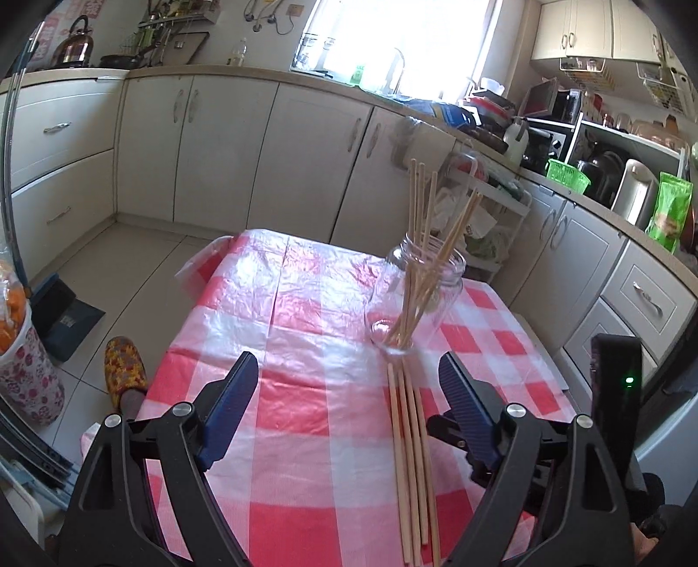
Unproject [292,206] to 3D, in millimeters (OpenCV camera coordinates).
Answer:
(-224, -317, 1062)

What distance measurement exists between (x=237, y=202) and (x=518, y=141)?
138.5 cm

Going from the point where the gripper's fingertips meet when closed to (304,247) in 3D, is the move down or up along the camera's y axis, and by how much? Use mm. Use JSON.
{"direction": "up", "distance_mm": 91}

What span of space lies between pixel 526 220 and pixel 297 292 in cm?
107.1

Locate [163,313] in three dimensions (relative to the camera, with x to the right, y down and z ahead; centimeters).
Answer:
(-58.8, 9.7, 71.6)

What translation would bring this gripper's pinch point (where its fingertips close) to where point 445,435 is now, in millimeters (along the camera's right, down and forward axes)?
(72, 77, 35)

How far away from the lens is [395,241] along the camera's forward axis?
1.167 meters

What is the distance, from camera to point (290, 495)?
130mm

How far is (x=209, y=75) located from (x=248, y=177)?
48.7 centimetres

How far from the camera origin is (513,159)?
1073 mm

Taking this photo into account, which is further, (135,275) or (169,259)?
(169,259)

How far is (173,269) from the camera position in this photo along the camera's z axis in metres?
0.895

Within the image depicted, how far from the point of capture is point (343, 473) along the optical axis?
15.6 cm

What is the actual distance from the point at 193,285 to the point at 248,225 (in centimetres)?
74.3

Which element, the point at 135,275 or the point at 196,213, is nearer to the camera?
the point at 135,275

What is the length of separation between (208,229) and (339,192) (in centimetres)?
60.8

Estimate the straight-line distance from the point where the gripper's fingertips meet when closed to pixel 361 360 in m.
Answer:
0.136

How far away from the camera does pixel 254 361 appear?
0.114 m

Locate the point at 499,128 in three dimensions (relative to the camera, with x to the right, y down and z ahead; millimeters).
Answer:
(806, -822, 1081)

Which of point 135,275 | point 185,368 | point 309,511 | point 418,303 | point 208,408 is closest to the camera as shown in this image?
point 208,408

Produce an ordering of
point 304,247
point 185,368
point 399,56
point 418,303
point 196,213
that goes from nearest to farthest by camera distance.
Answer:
point 185,368 < point 418,303 < point 304,247 < point 196,213 < point 399,56

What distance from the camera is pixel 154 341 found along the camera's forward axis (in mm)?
623

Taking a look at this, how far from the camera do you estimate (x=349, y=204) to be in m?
1.073

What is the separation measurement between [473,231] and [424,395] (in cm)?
80.2

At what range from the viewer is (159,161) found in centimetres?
86.2

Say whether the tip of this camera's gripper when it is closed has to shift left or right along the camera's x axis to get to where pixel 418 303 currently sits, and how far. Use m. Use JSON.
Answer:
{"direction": "right", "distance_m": 0.069}

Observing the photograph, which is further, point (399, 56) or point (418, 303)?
point (399, 56)
